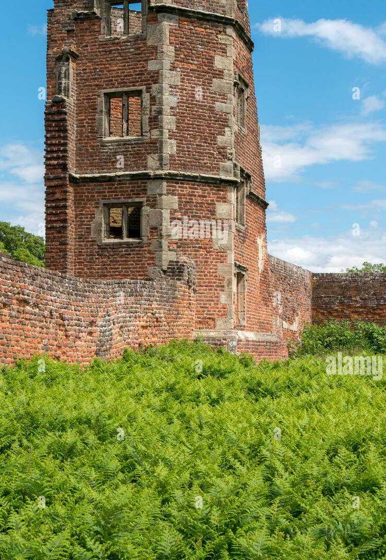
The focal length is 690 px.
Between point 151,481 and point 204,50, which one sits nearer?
point 151,481

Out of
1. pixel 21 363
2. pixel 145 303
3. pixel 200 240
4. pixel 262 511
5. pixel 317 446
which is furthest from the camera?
pixel 200 240

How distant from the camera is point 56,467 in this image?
6.80m

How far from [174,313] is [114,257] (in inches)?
108

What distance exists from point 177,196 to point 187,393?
863cm

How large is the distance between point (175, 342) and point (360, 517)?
11274 millimetres

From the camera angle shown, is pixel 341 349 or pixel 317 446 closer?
pixel 317 446

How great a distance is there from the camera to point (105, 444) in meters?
7.65

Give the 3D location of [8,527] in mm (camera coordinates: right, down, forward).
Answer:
(-1502, 2011, 5713)

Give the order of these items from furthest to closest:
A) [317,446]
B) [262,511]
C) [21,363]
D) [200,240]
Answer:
[200,240], [21,363], [317,446], [262,511]

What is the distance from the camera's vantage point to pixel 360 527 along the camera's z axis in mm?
5457

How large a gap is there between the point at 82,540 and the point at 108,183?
14462 mm

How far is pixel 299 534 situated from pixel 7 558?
2.18 meters

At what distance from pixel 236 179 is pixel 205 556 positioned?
48.3ft

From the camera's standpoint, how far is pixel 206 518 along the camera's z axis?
560 centimetres

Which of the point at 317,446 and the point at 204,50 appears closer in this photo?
the point at 317,446

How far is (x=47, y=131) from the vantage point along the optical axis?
19181 millimetres

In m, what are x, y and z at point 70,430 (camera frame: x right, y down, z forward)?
(-1.35, 1.66, 7.72)

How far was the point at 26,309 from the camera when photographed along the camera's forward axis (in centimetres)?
1131

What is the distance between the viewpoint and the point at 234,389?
11.6 m

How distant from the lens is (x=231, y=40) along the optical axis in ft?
63.2

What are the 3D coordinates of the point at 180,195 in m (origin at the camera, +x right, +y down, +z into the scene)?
(-0.34, -2.27, 18.46)

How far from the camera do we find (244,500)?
5.97 m
